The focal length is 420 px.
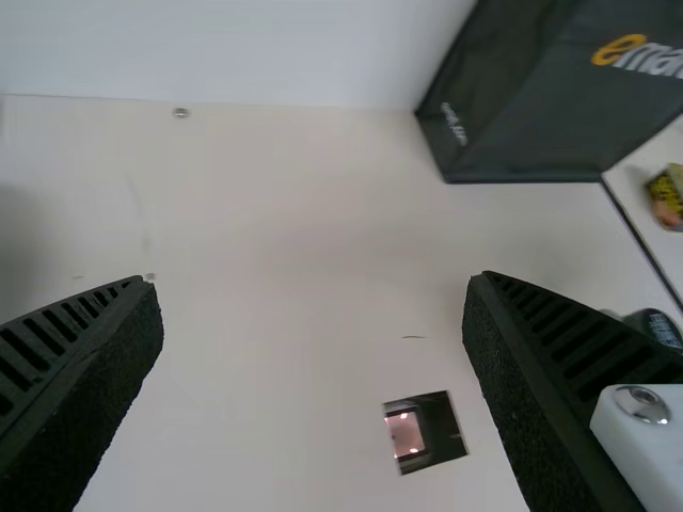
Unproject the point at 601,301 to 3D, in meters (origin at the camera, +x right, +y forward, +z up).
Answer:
(0.324, 0.514, -0.065)

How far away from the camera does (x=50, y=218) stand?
0.374 m

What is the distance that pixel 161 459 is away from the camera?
310 mm

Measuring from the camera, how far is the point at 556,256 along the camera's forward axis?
0.531 metres

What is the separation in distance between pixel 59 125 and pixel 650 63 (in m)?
0.610

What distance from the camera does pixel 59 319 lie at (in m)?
0.091

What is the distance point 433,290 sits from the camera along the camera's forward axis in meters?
0.452

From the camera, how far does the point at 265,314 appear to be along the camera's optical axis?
0.388 meters

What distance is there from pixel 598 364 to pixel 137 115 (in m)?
0.495

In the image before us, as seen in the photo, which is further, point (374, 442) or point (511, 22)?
point (511, 22)

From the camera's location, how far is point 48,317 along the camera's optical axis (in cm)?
9.2

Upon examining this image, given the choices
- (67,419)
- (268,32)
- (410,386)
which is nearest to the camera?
(67,419)

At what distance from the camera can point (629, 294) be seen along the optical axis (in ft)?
1.750

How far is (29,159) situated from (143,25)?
0.555ft

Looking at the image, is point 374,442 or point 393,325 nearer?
point 374,442

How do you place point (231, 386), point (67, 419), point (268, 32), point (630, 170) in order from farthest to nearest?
point (630, 170) → point (268, 32) → point (231, 386) → point (67, 419)

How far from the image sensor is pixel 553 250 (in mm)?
535

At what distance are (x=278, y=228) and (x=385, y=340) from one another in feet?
0.520

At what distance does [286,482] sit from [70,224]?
0.967 ft

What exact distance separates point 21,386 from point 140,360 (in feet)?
0.095

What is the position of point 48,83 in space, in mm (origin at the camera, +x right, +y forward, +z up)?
(-299, 420, 169)

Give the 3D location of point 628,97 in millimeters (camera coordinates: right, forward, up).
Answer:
(324, 465, 172)

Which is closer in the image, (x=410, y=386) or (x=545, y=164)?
(x=410, y=386)
